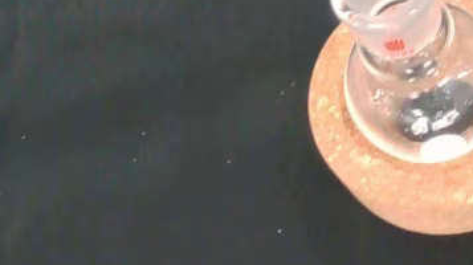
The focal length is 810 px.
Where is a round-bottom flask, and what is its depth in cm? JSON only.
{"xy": [428, 77], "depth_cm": 22.5}
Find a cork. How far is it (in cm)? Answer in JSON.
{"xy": [467, 194], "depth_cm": 23.1}
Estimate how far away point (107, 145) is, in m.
0.319
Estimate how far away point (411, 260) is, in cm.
25.8
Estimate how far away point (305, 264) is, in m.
0.270
